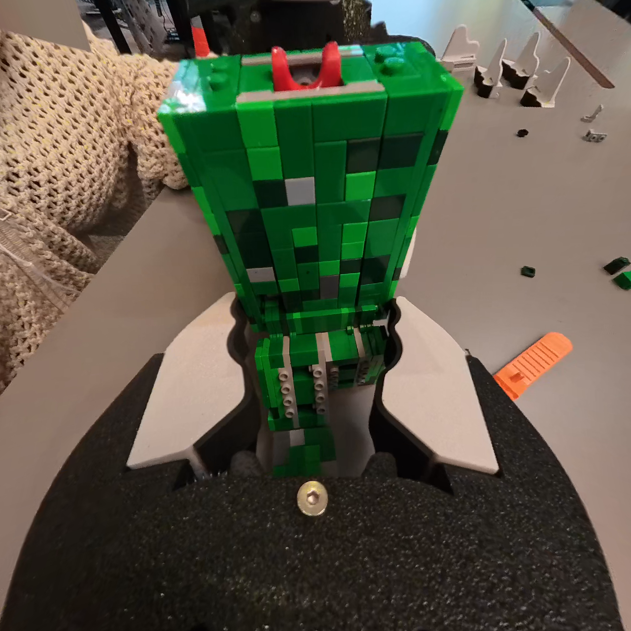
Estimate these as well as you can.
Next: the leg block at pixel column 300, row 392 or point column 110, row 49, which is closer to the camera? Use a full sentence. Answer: Of the two, the leg block at pixel column 300, row 392 and point column 110, row 49, the one nearest the camera is the leg block at pixel column 300, row 392.
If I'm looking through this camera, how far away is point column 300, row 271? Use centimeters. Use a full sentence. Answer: The range from the camera to point column 300, row 271 is 9.4 centimeters.
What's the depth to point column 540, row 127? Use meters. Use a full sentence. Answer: Point column 540, row 127 sits 0.321 meters from the camera.
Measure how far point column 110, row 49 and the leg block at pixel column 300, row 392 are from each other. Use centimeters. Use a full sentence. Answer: The segment joining point column 110, row 49 and the leg block at pixel column 300, row 392 has a length of 36.6 centimeters.
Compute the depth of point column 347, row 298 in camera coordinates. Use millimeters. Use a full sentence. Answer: From the viewpoint of this photo, point column 347, row 298 is 109 millimeters away.
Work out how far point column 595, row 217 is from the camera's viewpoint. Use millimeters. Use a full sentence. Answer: Point column 595, row 217 is at a depth of 237 millimeters.
